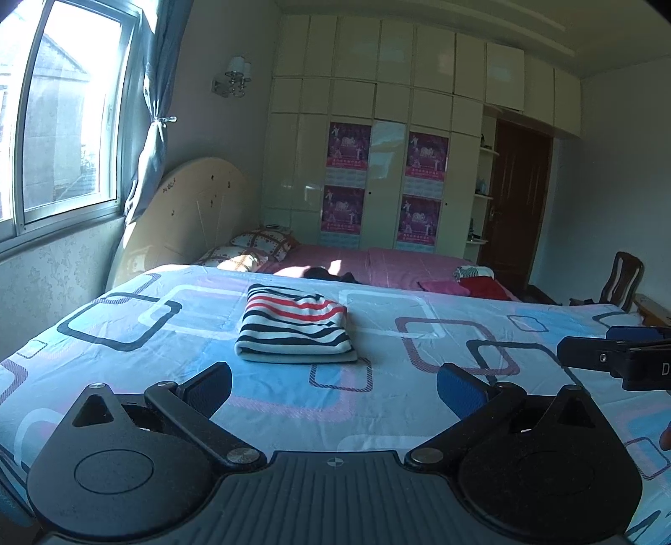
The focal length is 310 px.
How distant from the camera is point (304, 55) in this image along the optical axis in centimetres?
240.1

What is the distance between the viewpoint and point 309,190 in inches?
114.58

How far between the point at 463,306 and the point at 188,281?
0.82 meters

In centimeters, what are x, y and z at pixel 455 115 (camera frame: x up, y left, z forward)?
(170.5, -114.0, 255.3)

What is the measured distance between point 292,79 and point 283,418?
3.05 metres

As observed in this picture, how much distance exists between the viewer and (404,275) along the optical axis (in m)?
1.90

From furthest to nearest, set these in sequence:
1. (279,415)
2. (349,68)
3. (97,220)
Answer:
(349,68)
(97,220)
(279,415)

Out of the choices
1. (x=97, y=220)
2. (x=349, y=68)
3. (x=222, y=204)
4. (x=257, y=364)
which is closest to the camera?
(x=257, y=364)

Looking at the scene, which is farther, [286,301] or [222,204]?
[222,204]

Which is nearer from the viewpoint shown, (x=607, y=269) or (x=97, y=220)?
(x=97, y=220)

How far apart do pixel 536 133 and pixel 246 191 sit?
3.37m

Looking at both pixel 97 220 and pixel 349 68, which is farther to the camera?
pixel 349 68

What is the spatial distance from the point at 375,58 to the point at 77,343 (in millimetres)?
3139

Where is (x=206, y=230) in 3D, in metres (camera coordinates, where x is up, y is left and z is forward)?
(0.365, 0.794, 1.773)

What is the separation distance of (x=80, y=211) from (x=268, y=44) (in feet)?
7.71

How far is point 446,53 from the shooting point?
7.538ft

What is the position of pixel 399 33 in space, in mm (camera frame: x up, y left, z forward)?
(2517, -600, 2260)

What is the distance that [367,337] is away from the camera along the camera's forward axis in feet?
2.18

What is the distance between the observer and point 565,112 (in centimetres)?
239.0

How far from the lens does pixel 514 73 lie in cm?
228.9

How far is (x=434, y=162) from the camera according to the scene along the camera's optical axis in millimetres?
2753

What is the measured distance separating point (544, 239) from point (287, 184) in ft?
10.38

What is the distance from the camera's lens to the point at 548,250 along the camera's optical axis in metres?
3.25
